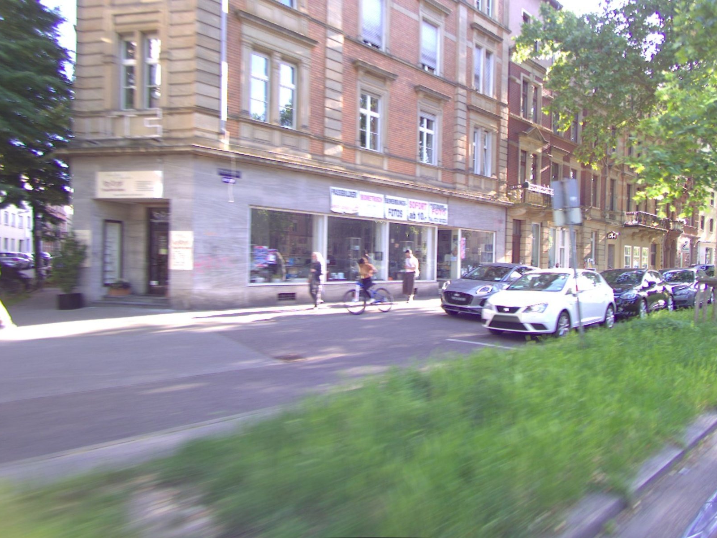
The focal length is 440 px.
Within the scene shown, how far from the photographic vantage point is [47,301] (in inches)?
558

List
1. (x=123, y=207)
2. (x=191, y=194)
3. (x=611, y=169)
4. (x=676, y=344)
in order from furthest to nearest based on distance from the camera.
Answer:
(x=611, y=169) → (x=123, y=207) → (x=191, y=194) → (x=676, y=344)

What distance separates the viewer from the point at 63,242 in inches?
484

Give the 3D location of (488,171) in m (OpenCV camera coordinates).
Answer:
(6.17, -4.41, 20.79)

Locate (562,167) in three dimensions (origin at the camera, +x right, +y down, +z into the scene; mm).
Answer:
(12521, -5960, 26679)

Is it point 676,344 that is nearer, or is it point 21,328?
point 676,344

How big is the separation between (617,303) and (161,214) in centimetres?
1291

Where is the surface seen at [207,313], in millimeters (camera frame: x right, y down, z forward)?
(-3876, 1100, 11644)

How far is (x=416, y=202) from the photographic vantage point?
17.4m

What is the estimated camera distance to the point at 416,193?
687 inches

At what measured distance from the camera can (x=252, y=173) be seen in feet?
42.9

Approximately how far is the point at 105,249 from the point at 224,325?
225 inches

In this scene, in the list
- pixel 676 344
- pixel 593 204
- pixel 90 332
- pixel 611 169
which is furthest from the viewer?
pixel 611 169

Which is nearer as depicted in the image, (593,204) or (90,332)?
(90,332)

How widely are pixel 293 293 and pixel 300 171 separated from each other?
371 cm

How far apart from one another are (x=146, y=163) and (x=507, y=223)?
16005 millimetres

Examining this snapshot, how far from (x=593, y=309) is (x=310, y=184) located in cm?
893

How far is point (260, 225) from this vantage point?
18.8 metres

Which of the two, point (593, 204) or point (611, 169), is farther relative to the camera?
point (611, 169)

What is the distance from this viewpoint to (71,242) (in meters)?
12.6

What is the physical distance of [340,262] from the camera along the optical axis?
24067 millimetres

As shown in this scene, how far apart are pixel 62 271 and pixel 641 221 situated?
3342 centimetres

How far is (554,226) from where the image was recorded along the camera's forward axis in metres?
24.7
